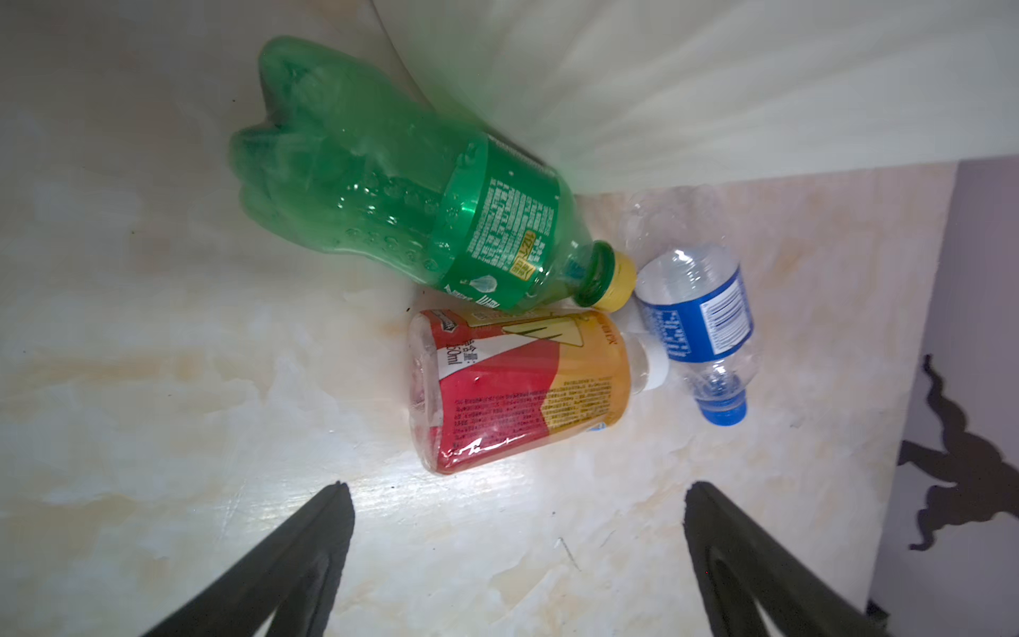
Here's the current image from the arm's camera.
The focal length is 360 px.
- Would pushing the green bottle at (366,175) to the left, as seen from the camera, move it toward the blue-labelled bottle at (691,293)?
- no
- Seen by the camera, which item is not farther right, the green bottle at (366,175) or the blue-labelled bottle at (691,293)?
- the green bottle
